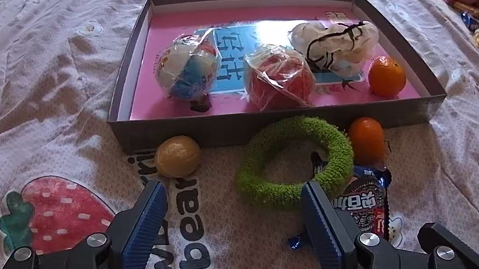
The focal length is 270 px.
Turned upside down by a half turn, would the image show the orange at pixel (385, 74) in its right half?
No
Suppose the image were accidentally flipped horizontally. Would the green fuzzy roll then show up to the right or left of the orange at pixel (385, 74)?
Right
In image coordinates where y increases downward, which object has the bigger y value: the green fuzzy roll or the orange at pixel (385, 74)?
The green fuzzy roll
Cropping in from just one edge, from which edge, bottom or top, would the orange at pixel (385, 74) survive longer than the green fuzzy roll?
Bottom
